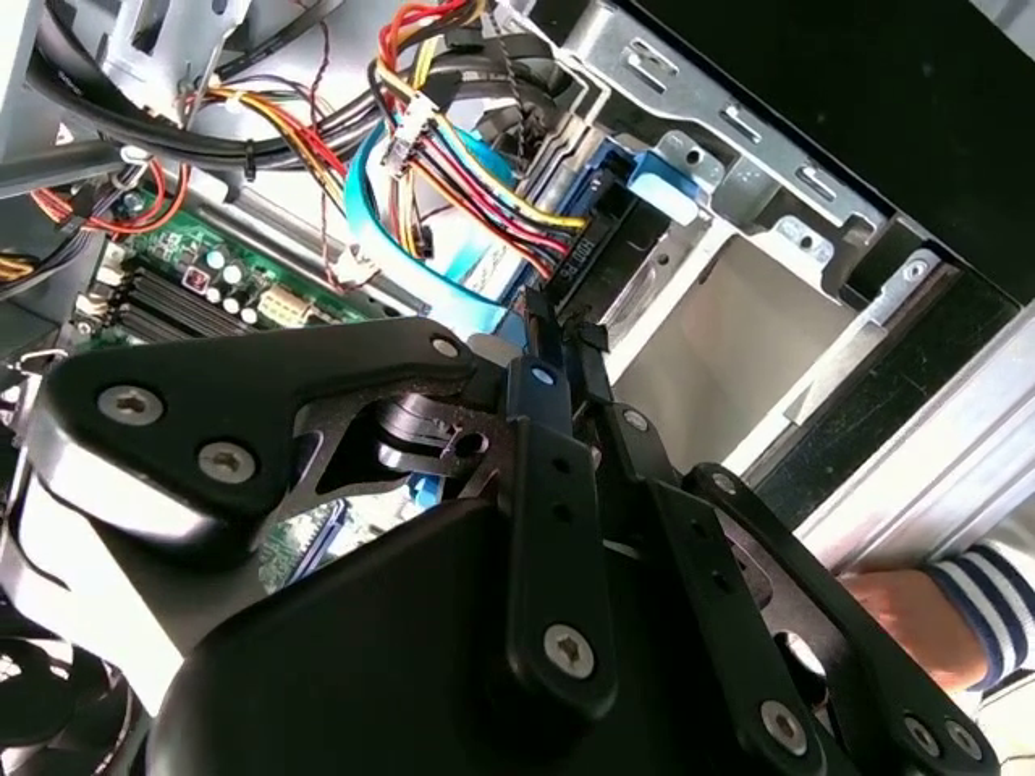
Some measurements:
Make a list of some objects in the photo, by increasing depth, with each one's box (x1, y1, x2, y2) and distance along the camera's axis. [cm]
- multicolored wire bundle: [374, 0, 585, 278]; 15.0 cm
- black cable: [36, 0, 133, 110]; 17.3 cm
- multicolored wire bundle: [205, 86, 346, 204]; 22.8 cm
- black cable: [484, 32, 553, 61]; 23.0 cm
- black cable: [27, 52, 505, 171]; 24.0 cm
- multicolored wire bundle: [31, 160, 189, 236]; 25.7 cm
- black cable: [215, 0, 344, 82]; 27.5 cm
- green circuit board: [125, 212, 365, 323]; 30.3 cm
- green circuit board: [259, 501, 340, 593]; 38.5 cm

